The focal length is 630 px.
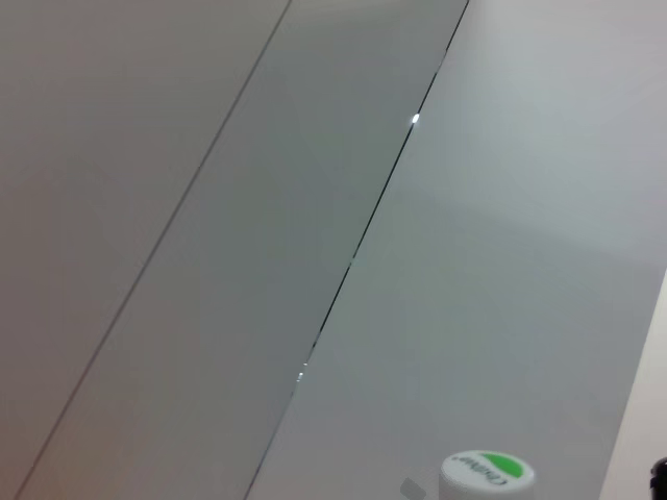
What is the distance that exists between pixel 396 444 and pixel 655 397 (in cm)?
187.9

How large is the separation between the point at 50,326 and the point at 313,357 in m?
0.477

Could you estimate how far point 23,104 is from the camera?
15.40 inches

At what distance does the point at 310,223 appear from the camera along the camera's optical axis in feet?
2.527

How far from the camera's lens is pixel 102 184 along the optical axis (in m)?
0.461

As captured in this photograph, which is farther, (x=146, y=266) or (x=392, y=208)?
(x=392, y=208)

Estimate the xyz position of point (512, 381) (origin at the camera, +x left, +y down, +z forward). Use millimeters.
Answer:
(-239, 166, 822)

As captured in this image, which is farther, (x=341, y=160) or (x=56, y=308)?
(x=341, y=160)

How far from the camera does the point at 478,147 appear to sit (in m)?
0.956

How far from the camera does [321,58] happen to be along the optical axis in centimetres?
66.7

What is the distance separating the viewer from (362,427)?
83.9cm

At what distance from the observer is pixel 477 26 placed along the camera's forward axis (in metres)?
1.038

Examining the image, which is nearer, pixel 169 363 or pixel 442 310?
pixel 169 363

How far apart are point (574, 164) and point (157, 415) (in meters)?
0.665

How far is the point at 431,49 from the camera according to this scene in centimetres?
96.3

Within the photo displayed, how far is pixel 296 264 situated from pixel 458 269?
254 millimetres

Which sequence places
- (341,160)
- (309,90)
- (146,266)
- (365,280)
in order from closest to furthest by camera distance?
(146,266), (309,90), (341,160), (365,280)

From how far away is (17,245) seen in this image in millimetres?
415

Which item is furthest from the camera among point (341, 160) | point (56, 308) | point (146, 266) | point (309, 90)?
point (341, 160)

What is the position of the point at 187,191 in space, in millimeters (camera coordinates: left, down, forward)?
(119, -53, 545)

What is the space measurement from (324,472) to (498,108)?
58.9 centimetres

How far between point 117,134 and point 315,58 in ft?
0.878

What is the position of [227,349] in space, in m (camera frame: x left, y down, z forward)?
(0.107, 0.104, 0.685)
